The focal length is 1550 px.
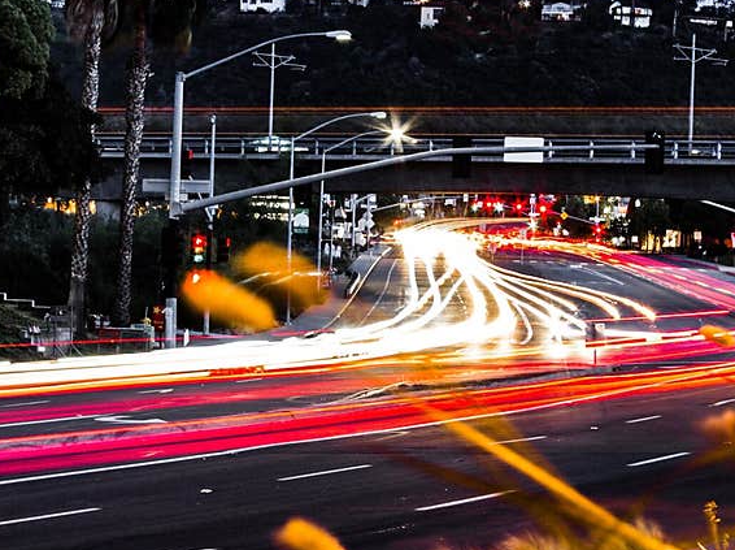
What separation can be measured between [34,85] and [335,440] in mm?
27621

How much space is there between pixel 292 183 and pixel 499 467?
17696 mm

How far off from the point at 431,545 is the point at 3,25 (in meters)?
34.6

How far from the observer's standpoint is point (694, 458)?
26045mm

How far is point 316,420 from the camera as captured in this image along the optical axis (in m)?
30.3

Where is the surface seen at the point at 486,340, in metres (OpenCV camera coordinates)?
(4.70, 2.57, 61.45)

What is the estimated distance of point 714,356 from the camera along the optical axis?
177ft

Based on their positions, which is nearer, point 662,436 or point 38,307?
point 662,436

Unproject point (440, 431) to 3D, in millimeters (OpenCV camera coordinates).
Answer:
(1375, 2921, 29051)

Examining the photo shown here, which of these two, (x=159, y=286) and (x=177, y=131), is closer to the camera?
(x=177, y=131)

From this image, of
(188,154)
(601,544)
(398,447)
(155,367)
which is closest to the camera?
(601,544)

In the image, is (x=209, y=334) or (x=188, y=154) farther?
(x=209, y=334)

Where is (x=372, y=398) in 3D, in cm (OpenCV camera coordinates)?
(10, 278, 3491)

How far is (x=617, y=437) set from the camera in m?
29.3

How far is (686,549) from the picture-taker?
16.2 meters

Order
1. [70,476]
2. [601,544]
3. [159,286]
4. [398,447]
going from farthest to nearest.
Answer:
[159,286], [398,447], [70,476], [601,544]

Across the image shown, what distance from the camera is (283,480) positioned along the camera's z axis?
2239 centimetres

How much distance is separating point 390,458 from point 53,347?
24.1 metres

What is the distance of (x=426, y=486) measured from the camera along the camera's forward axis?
72.1 feet

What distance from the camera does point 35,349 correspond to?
4707 centimetres

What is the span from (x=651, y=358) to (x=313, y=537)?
44272 mm

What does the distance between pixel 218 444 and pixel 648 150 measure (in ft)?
77.3

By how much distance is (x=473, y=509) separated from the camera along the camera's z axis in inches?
790
